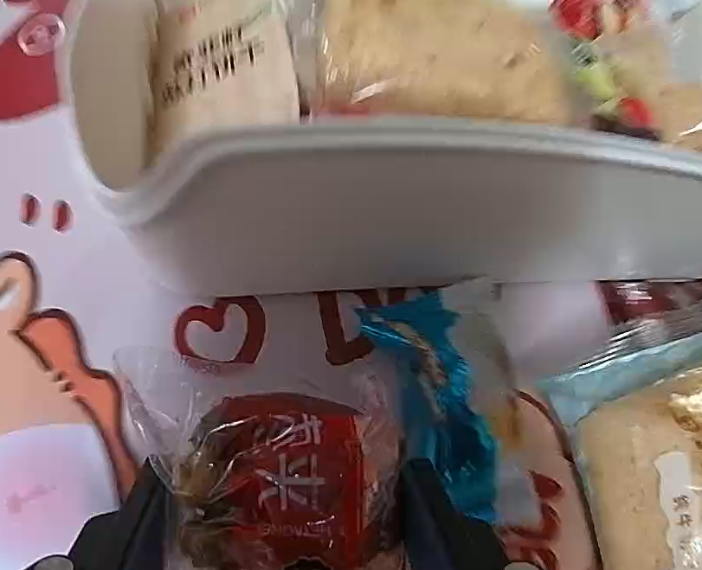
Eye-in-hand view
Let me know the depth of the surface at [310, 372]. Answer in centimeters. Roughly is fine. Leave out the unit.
17
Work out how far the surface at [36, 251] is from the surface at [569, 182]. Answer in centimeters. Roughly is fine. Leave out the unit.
17
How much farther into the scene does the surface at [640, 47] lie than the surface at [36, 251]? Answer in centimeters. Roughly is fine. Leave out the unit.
5
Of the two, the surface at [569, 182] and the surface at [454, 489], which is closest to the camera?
surface at [569, 182]
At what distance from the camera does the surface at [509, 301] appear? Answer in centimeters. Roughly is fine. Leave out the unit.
19
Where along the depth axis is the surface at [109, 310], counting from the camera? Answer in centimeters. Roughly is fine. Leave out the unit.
16
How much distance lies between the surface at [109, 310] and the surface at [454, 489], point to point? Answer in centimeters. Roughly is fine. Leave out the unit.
12
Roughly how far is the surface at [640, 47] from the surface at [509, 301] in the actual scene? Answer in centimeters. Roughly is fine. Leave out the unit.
16
